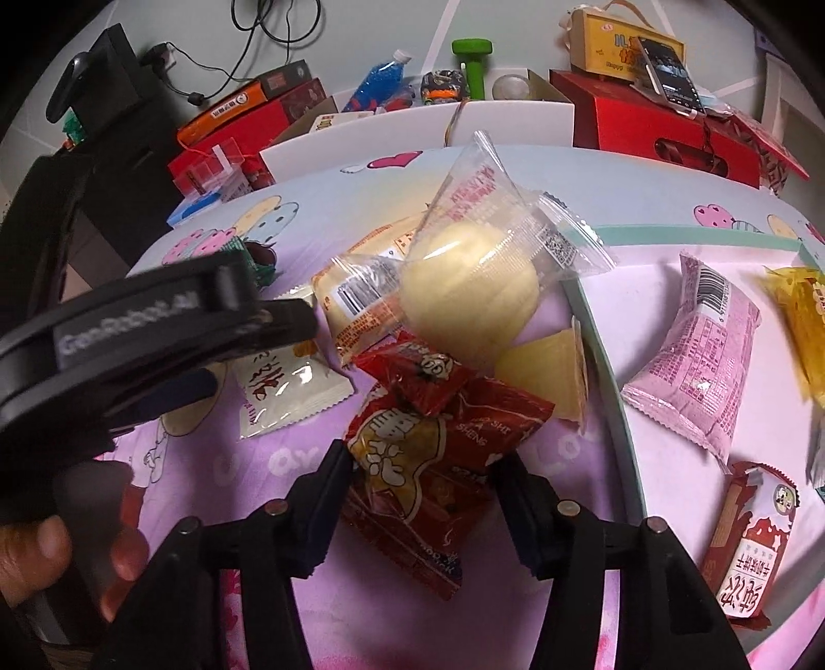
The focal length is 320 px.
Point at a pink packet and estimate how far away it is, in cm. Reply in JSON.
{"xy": [689, 389], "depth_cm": 9.2}
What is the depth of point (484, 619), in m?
0.093
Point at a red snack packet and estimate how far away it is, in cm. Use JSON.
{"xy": [428, 378], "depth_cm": 10.0}
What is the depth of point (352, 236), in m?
0.222
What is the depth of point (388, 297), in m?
0.154
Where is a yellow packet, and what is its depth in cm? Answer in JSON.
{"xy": [548, 368], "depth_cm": 11.2}
